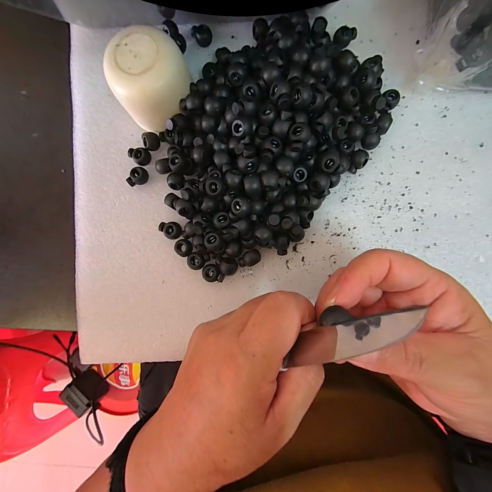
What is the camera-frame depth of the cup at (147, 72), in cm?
19.6
